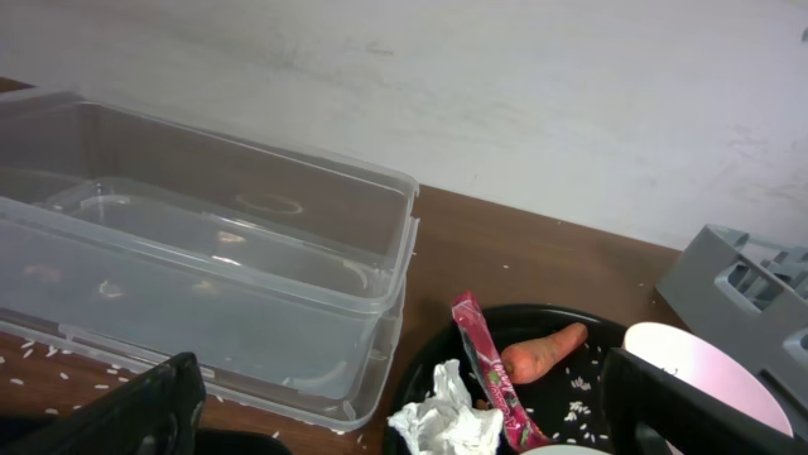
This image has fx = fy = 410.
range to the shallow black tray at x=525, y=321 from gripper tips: 12.6 in.
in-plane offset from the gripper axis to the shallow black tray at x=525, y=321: 4.5 in right / 7.0 in down.
